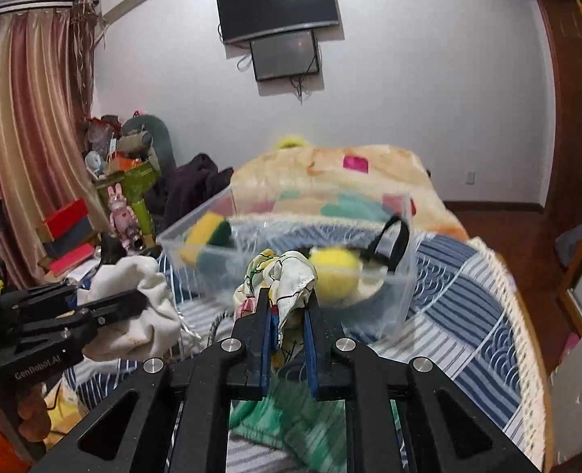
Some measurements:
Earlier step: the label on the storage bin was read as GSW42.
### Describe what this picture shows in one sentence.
Black robot grippers hold cloths over a bed with a striped blue and white cover and a clear plastic box of items, in a room with pale walls and a curtain.

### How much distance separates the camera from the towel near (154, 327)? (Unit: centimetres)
13.8

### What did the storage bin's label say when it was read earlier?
It said GSW42.

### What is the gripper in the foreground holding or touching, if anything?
The black gripper in the middle is holding a crumpled, multicoloured patterned cloth.

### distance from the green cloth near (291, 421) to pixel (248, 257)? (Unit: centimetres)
12.8

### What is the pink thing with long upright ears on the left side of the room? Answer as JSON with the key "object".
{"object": "toy rabbit"}

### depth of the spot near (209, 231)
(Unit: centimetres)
26.1

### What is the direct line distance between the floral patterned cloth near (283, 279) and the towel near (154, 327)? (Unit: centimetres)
9.9

